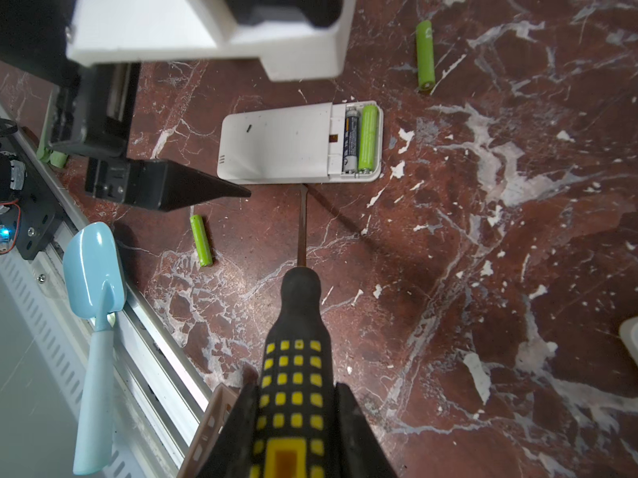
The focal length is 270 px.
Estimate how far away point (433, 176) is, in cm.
18.6
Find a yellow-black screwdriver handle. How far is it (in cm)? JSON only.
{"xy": [295, 449], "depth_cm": 6.5}
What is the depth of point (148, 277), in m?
0.258
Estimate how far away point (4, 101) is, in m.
0.372
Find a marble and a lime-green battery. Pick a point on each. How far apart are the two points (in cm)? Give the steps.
Marble: at (510, 239), depth ~ 16.8 cm
Lime-green battery: at (197, 223), depth ~ 23.5 cm
Gap in the image plane ~ 21.9 cm
Depth gap = 23.5 - 16.8 = 6.7 cm
Total distance = sqrt(gap in the image plane**2 + depth gap**2) = sqrt(21.9**2 + 6.7**2) = 22.9 cm
